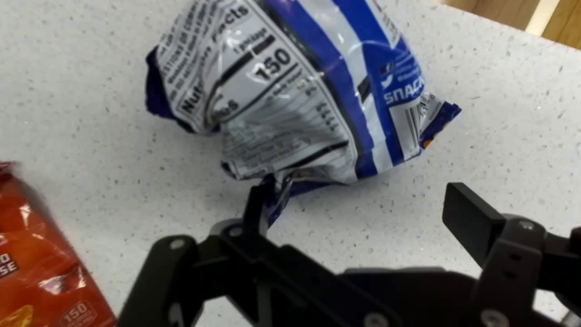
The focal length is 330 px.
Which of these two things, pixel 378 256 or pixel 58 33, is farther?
pixel 378 256

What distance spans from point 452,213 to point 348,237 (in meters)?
0.075

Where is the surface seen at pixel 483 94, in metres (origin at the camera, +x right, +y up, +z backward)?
(0.103, 0.035, -0.180)

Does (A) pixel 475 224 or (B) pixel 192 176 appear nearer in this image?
(A) pixel 475 224

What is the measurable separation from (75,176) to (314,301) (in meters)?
0.184

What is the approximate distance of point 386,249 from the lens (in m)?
0.214

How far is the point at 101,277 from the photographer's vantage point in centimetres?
22.3

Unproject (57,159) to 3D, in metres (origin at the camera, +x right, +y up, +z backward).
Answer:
(-0.138, 0.000, -0.194)

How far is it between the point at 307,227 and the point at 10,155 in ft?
0.593

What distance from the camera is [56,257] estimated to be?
20.4cm

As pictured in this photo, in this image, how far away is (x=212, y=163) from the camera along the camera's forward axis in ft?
0.638

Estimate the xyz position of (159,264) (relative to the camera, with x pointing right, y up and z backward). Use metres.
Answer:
(-0.039, -0.030, -0.095)

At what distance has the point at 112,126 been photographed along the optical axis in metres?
0.187

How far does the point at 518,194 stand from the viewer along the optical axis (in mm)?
200

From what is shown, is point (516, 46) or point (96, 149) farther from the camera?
point (96, 149)

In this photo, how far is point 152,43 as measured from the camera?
6.77 inches

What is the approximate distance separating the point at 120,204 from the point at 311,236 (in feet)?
0.395

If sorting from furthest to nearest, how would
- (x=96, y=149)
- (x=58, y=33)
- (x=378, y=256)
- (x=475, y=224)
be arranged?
1. (x=378, y=256)
2. (x=96, y=149)
3. (x=58, y=33)
4. (x=475, y=224)

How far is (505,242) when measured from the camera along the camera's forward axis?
97 mm

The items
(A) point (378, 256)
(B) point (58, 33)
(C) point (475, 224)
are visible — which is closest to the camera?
(C) point (475, 224)

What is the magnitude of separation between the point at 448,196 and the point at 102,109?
186 millimetres

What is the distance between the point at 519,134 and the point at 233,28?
0.559 ft

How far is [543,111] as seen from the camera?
0.598 feet
